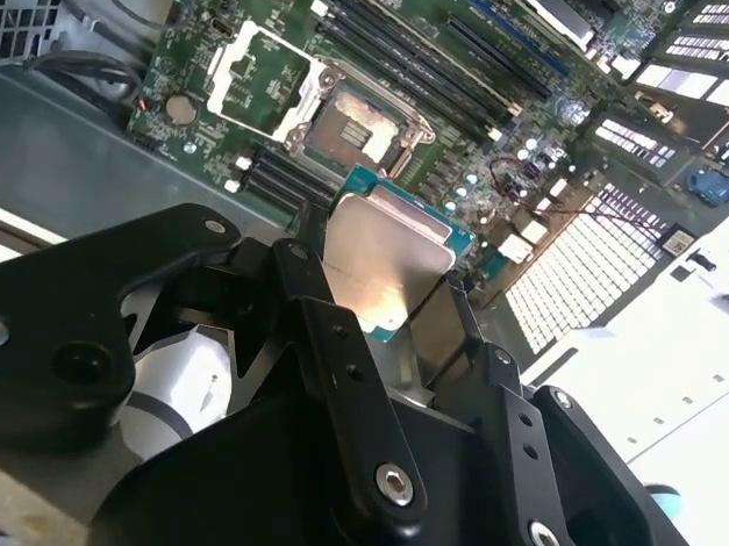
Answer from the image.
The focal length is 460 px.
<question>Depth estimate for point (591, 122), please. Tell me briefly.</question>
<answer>Point (591, 122) is at a depth of 0.335 metres.</answer>
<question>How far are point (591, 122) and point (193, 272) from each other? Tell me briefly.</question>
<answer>The Euclidean distance from point (591, 122) to point (193, 272) measures 0.332 metres.</answer>
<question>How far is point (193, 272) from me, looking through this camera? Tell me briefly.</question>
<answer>The distance from the camera to point (193, 272) is 0.097 metres.</answer>
